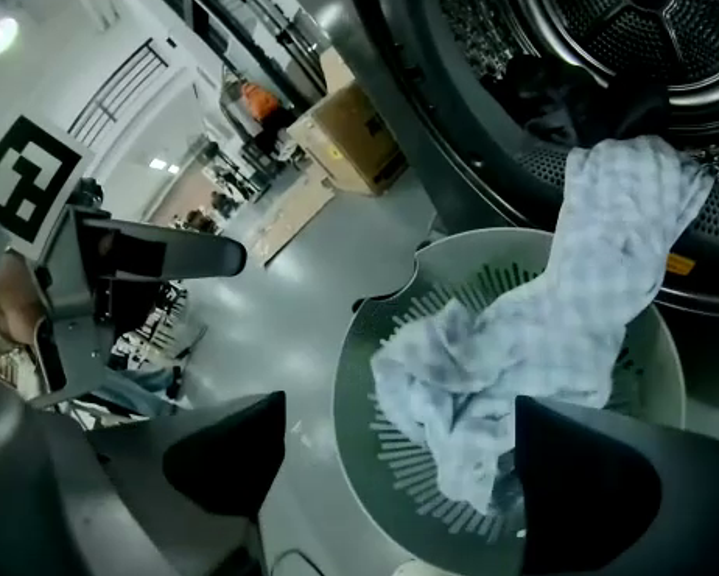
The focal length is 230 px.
> please estimate depth for the round slotted pale-green plastic basket at (x=355, y=391)
Use mm.
290
> I'd like to know the distance between the surface at (x=481, y=111) and the round slotted pale-green plastic basket at (x=355, y=391). Use mm.
354
> I'd like the distance from the camera to the surface at (x=585, y=115). Use mm.
160
> Straight-line distance, the surface at (x=369, y=285) to the surface at (x=363, y=410) (mm)?
544
> From where this photo was taken, how far away is the surface at (x=372, y=268) (mm)?
838
> What's the length of the vector from the surface at (x=266, y=101) to the surface at (x=287, y=192) (mm)?
1021
